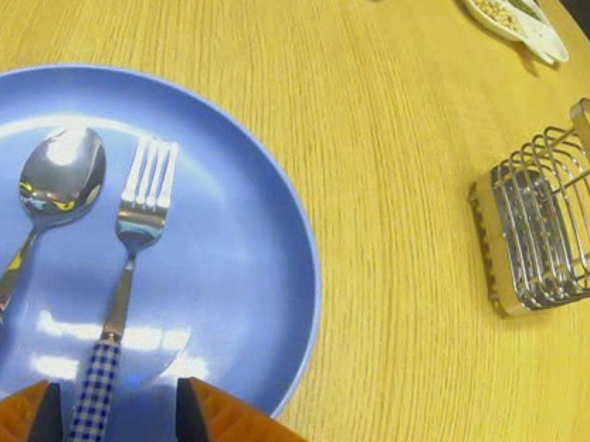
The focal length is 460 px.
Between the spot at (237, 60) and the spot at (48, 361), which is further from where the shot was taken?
the spot at (237, 60)
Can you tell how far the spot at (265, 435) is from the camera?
113 mm
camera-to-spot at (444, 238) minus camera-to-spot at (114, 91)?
58 mm
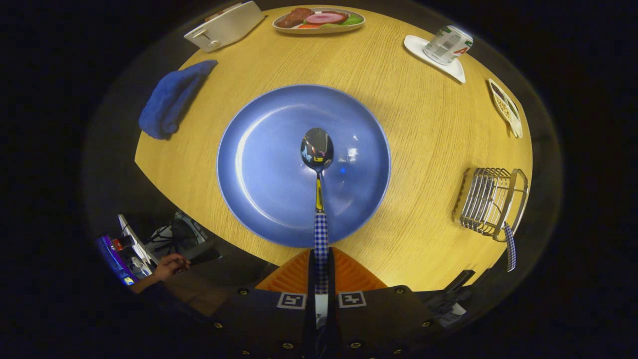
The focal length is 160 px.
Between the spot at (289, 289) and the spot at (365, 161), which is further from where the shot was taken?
the spot at (365, 161)
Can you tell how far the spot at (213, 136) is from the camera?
211 mm
